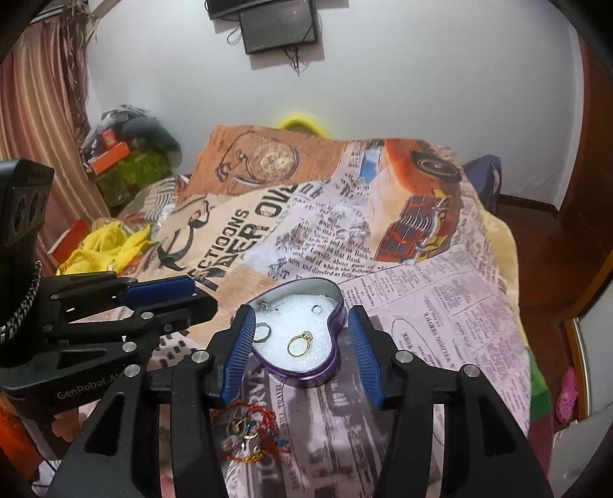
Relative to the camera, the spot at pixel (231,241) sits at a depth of 32.4 cm.
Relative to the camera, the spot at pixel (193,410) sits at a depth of 5.0 cm.
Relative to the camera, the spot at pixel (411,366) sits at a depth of 6.9 cm.
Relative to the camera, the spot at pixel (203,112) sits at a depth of 124.6 cm.
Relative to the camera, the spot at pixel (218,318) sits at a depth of 24.3 cm.
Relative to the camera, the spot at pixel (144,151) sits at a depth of 125.9 cm.
